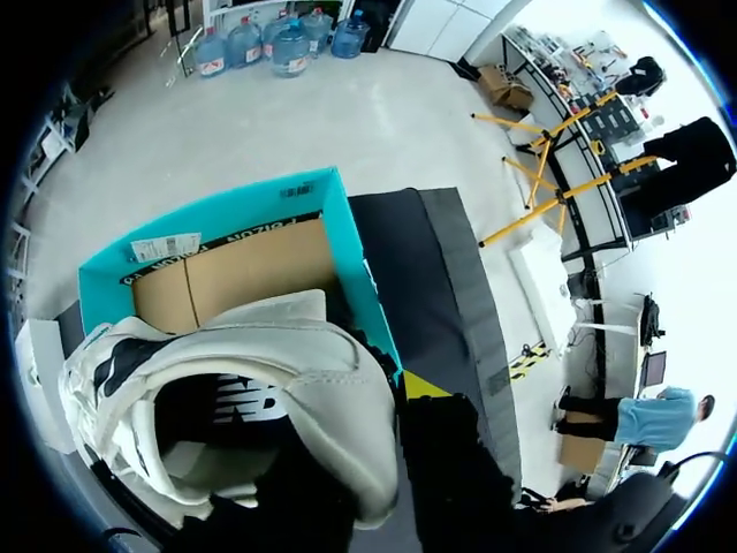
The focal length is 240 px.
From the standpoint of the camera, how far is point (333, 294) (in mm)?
374

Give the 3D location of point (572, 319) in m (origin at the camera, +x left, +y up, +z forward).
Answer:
(-1.586, -0.306, 1.590)

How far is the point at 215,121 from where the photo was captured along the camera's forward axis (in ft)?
3.30

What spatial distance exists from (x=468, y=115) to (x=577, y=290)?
177.5 cm

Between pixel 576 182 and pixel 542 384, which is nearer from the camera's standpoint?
pixel 542 384

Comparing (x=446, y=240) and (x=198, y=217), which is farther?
(x=446, y=240)

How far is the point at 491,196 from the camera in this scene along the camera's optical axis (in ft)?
5.17

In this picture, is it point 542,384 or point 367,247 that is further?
point 542,384

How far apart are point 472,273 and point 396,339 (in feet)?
0.69

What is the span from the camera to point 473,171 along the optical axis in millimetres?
1564

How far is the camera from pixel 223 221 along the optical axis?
0.838 feet

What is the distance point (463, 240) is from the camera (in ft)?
1.58

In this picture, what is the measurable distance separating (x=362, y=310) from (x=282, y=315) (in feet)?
0.62

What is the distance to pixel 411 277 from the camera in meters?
0.43

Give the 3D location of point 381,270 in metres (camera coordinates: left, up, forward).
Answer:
(0.007, 0.023, 0.415)

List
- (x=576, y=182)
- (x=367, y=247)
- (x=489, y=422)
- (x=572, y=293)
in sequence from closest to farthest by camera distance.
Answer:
(x=367, y=247) → (x=489, y=422) → (x=572, y=293) → (x=576, y=182)

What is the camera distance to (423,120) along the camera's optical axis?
1.50 m

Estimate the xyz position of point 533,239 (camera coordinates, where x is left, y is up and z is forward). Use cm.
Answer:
(-100.1, 30.2, 140.4)

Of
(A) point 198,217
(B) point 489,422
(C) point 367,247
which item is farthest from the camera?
(B) point 489,422

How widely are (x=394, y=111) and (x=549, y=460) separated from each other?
342.4 cm

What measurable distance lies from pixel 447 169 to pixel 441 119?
0.53 meters

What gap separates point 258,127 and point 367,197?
128.6 cm

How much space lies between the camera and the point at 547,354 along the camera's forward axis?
1567mm
